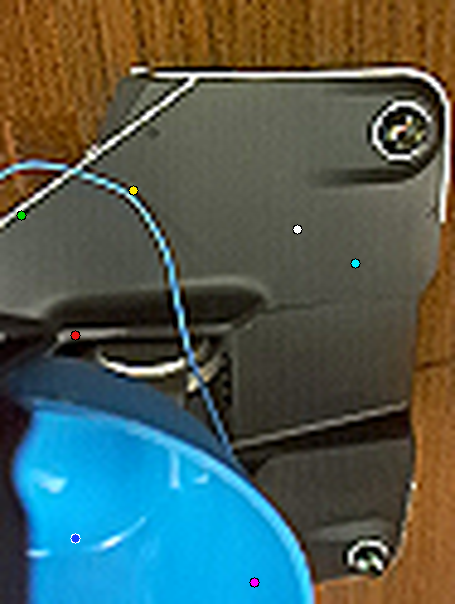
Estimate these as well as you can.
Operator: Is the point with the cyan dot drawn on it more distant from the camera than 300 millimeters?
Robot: Yes.
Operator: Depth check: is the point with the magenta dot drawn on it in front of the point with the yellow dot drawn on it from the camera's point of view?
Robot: Yes.
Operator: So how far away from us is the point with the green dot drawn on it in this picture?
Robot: Approx. 388 millimeters.
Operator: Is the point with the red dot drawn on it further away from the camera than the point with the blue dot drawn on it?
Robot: Yes.
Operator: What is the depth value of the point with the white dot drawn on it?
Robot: Approx. 431 millimeters.
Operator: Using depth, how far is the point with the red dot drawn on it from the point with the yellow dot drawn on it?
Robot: Approx. 142 millimeters.
